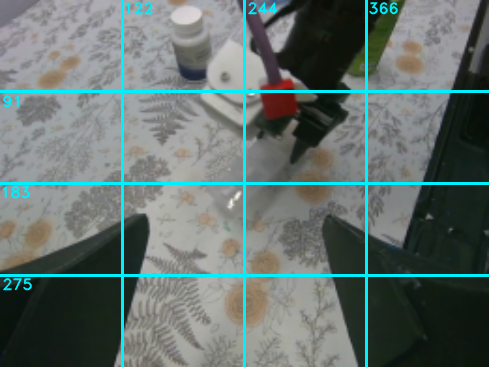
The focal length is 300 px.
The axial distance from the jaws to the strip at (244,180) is 13 centimeters.
